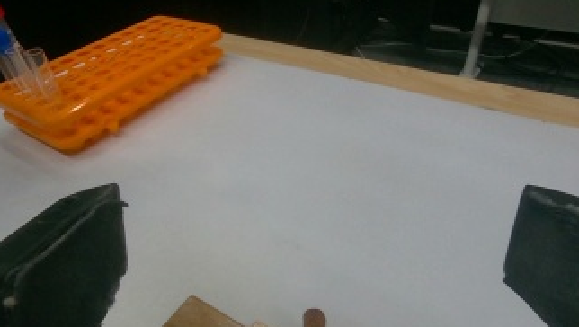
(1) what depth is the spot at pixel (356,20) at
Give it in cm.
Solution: roughly 194.5 cm
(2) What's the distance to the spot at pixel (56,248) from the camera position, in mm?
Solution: roughly 62 mm
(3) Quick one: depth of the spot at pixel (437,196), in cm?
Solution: roughly 30.7 cm
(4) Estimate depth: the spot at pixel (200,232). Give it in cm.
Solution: roughly 29.0 cm
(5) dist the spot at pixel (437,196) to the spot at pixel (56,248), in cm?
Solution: roughly 29.0 cm
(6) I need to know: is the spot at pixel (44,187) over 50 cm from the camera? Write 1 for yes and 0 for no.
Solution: 0
